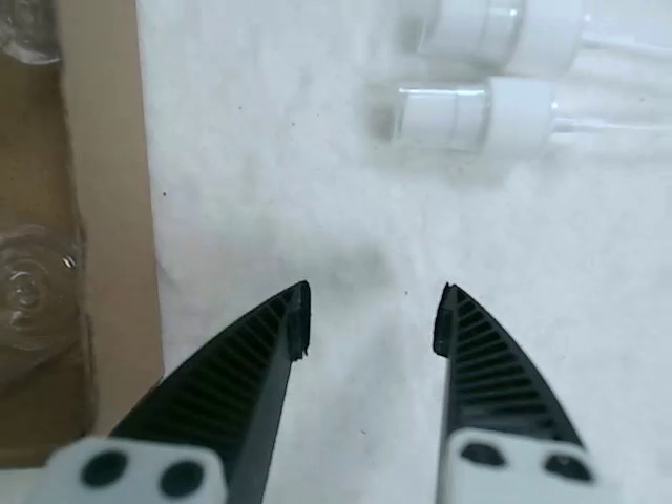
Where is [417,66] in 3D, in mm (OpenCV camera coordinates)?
(21, -55, 141)

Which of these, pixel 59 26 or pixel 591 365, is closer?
pixel 59 26

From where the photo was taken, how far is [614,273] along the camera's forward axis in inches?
5.85

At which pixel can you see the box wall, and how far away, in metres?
[106,210], 0.105 metres

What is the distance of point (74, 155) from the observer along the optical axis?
0.09 metres

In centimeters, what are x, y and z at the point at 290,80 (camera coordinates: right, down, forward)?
(-1.7, -5.1, 14.0)

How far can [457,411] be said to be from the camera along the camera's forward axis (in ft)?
0.28

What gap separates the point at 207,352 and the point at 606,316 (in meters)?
0.12

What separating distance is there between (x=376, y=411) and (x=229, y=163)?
0.09 metres

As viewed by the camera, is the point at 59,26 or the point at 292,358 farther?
the point at 292,358

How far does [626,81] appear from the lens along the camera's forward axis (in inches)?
5.61

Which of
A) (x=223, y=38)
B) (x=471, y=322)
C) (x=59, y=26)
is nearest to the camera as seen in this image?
(x=59, y=26)

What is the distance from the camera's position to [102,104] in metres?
0.11

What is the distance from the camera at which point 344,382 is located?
0.488 feet

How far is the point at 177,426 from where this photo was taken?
0.273 ft

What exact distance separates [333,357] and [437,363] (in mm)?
33

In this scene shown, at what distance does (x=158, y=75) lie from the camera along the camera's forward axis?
5.46 inches

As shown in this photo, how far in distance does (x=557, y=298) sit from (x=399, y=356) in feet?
0.17
